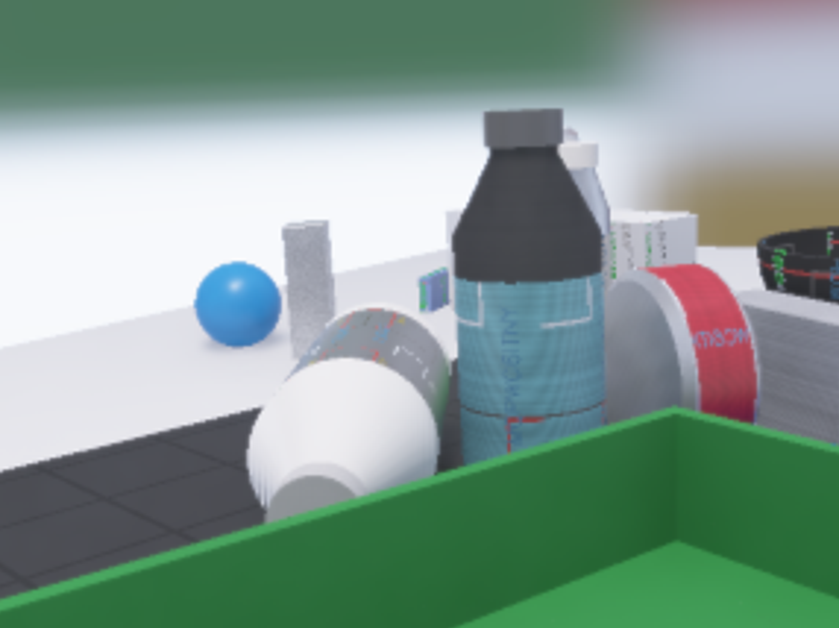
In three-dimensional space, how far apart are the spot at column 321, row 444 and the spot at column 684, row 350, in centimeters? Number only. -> 14
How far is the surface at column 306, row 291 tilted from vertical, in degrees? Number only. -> 0
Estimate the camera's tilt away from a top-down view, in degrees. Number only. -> 80
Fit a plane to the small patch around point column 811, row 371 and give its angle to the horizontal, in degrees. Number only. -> 90
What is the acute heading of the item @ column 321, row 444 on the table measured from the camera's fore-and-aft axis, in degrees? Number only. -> 4
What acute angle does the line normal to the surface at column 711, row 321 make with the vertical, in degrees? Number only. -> 52
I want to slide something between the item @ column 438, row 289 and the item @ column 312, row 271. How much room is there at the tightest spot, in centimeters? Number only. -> 12
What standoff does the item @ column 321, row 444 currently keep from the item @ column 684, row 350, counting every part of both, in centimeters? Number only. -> 6
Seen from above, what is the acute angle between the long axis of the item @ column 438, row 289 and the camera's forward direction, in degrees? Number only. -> 22
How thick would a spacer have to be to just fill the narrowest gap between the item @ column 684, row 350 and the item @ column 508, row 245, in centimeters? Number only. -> 2
